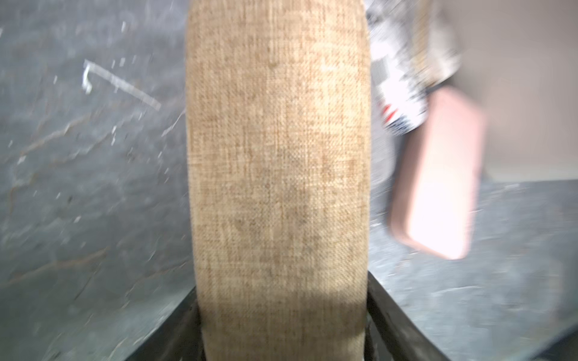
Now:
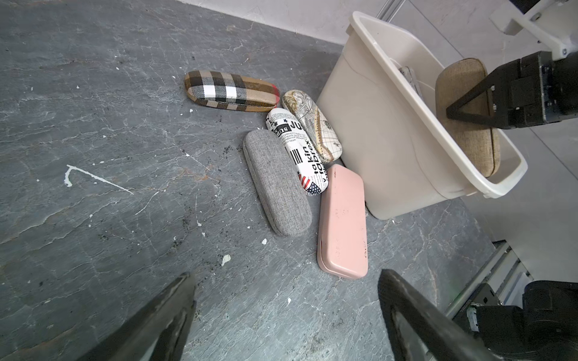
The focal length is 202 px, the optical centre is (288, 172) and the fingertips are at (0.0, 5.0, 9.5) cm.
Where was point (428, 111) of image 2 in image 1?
out of view
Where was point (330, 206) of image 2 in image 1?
[424, 151]
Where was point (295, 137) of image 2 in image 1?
[385, 35]
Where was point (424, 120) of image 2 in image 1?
out of view
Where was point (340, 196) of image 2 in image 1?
[441, 139]
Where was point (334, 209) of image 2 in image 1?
[429, 158]
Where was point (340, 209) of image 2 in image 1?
[439, 159]
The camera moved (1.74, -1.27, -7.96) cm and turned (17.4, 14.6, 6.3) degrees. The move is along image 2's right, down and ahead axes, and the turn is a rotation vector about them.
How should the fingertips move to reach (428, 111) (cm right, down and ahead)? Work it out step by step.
In image 1: out of view, so can't triangulate
Estimated depth ≈ 25.3 cm
Right of the camera ≈ 17.6 cm
Down from the camera ≈ -7.2 cm
Offset = (right, down, depth) - fingertips = (17.6, -7.2, 25.3) - (0.0, 5.0, 9.5) = (17.6, -12.2, 15.8) cm
Between the fingers? no
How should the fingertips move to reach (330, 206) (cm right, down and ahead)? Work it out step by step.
In image 1: (424, 151)
Lens distortion: small
Corrected for the turn = (424, 151) rotated by (-17.4, -14.6, -6.3) degrees = (360, 201)
Parallax in x = 360 - 330 = 30 px
Pixels from centre = 360 - 288 = 72 px
Depth = (focal length · move right - pixels from centre · move ahead) / parallax = (202 · 1.74 - 72 · (-7.96)) / 30 = (351.48 - (-573.12)) / 30 = 924.6 / 30 = 30.8 cm
Right of the camera ≈ 6.4 cm
Down from the camera ≈ 4.8 cm
Offset = (right, down, depth) - fingertips = (6.4, 4.8, 30.8) - (0.0, 5.0, 9.5) = (6.4, -0.2, 21.3) cm
Between the fingers? no
